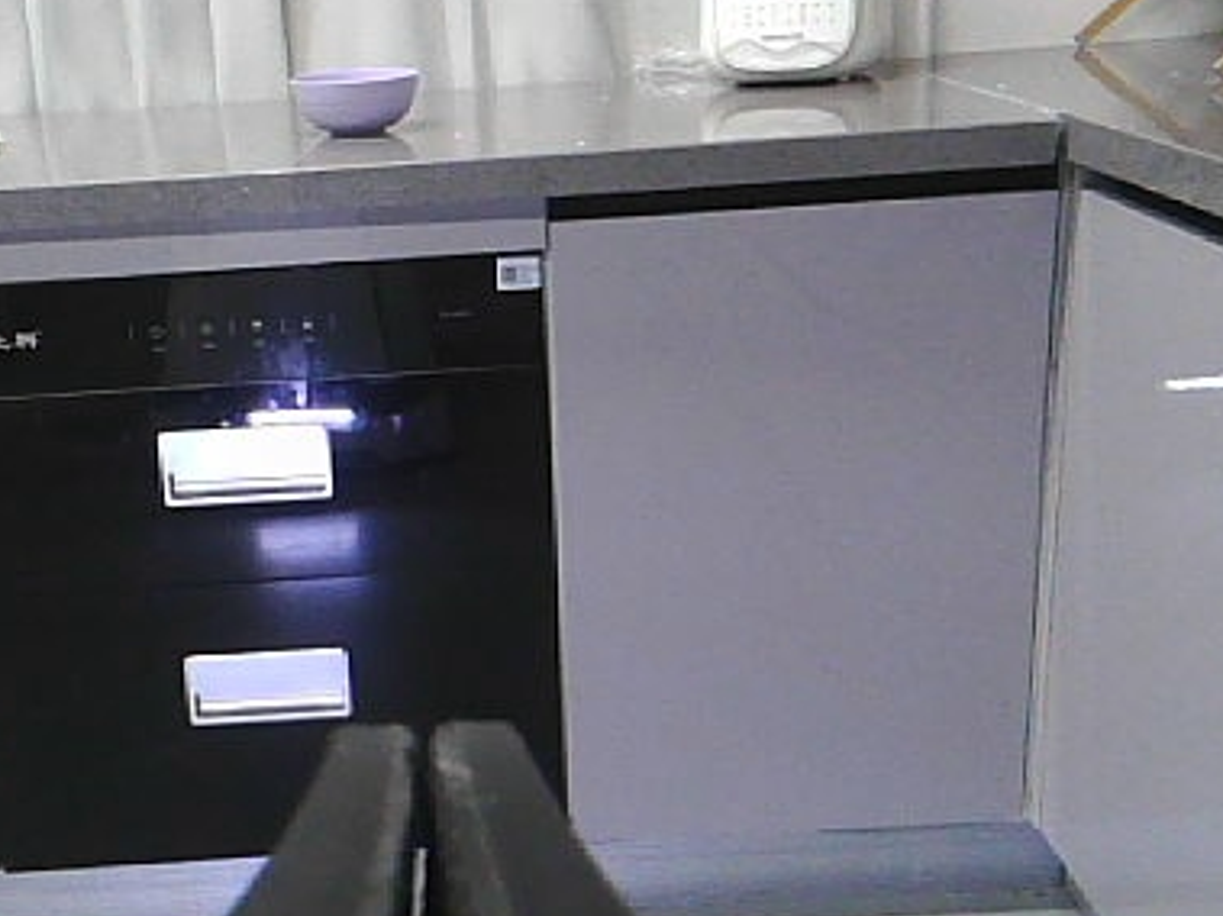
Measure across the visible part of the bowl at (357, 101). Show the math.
Real size ≈ 11.5 cm
Edge pixels: (298, 101), (411, 101)
Size in the image = 411 - 298 = 113 px
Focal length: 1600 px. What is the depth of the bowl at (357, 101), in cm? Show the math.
Distance from the camera = focal length × real size / size in the image = 1600 × 11.5 / 113 = 162.8 cm
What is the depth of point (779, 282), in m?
1.410
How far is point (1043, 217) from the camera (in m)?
1.398
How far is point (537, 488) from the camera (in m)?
1.488
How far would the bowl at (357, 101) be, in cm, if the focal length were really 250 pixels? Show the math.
Distance from the camera = focal length × real size / size in the image = 250 × 11.5 / 113 = 25.4 cm
